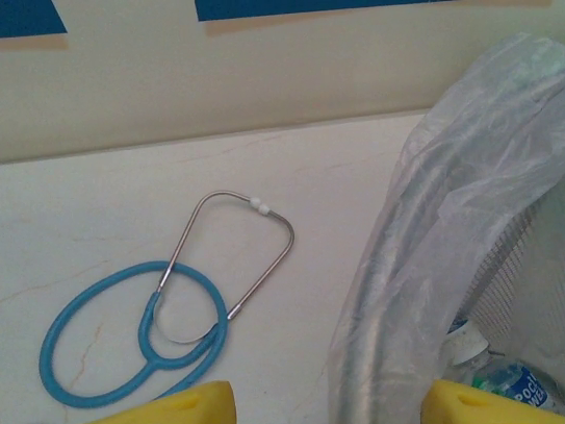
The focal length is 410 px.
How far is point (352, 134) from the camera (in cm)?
51.3
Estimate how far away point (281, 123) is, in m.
0.533
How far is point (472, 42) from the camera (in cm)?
50.1
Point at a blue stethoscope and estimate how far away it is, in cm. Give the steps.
Position in the image: (210, 346)
Opposite edges: (58, 399), (287, 221)
Size in the image = √((287 − 58)² + (399 − 221)²) = 290 px
Physical size ≈ 25.8 cm
Distance from the camera = focal length × physical size ÷ size in the image = 410 × 25.8 ÷ 290 = 36.5 cm
